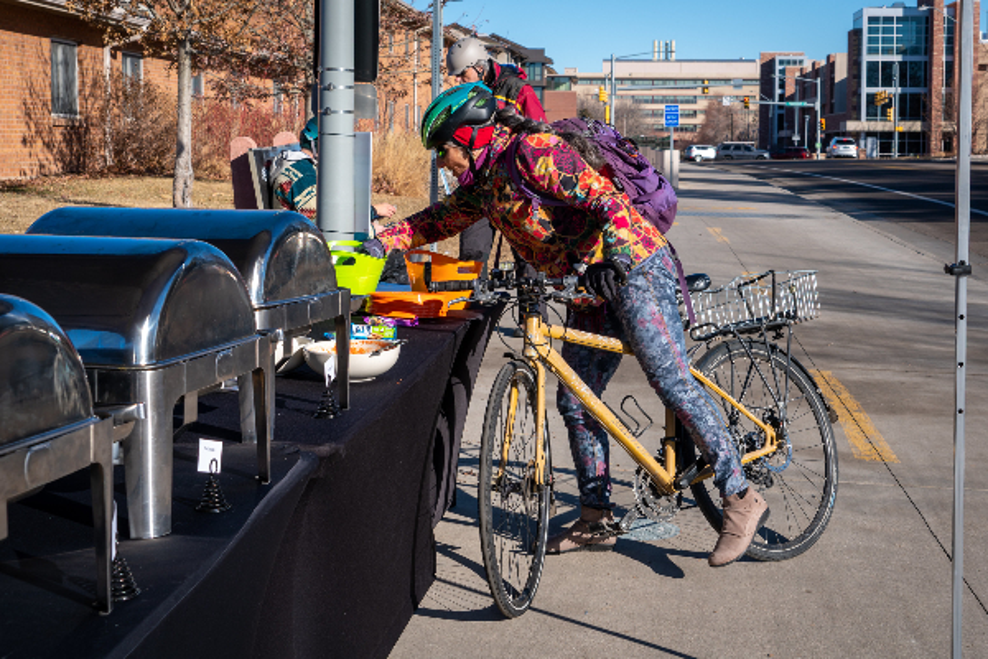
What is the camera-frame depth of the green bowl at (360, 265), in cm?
336.1
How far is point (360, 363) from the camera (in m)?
2.90
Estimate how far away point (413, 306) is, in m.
3.68
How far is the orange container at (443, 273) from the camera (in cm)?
408.2
